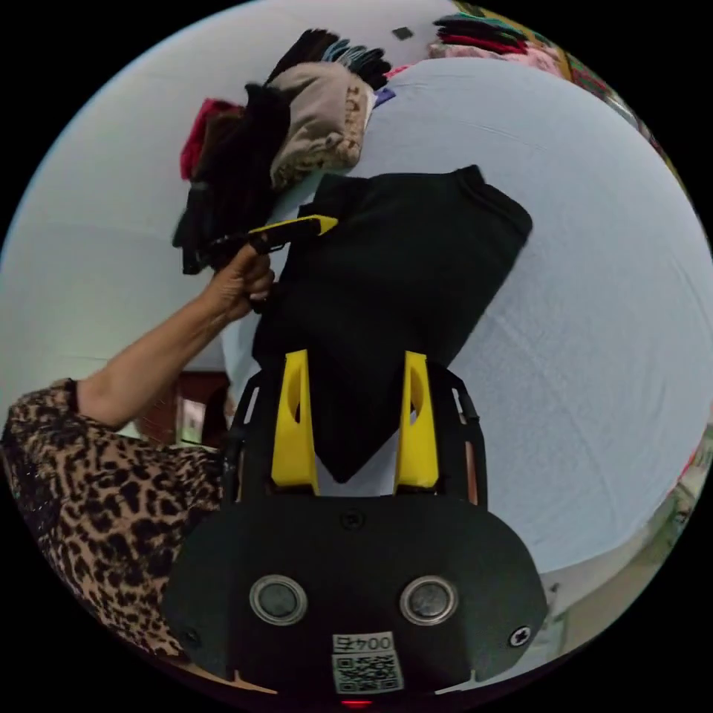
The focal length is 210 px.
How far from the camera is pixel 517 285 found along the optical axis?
121 mm

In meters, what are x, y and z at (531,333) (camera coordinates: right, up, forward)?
(0.123, 0.020, 0.113)

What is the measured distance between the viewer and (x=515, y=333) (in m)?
0.121

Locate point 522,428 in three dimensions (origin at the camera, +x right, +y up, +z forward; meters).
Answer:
(0.117, -0.046, 0.112)

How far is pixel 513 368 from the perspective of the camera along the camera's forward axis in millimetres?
121

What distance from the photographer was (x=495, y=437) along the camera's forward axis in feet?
0.409

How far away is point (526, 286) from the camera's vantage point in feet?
0.379

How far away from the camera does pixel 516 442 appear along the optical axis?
11.4 cm

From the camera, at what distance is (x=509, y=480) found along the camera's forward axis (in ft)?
0.367

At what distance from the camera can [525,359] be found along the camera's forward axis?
0.115 meters

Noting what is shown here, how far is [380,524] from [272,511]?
1.15 inches

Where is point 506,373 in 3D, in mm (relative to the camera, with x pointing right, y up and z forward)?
(107, -7, 124)

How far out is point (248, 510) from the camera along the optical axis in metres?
0.045

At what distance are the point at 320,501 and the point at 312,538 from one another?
0.035ft
